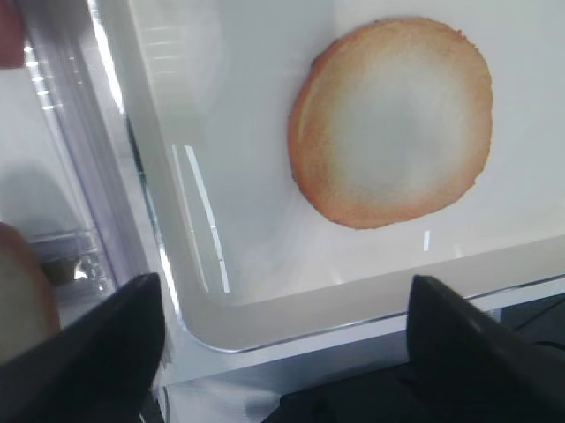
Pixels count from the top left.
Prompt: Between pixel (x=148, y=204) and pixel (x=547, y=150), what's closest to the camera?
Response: pixel (x=148, y=204)

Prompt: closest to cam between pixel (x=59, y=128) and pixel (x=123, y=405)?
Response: pixel (x=123, y=405)

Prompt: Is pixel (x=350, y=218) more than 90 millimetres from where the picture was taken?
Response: yes

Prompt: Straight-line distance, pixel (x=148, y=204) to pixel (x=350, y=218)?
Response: roughly 95 millimetres

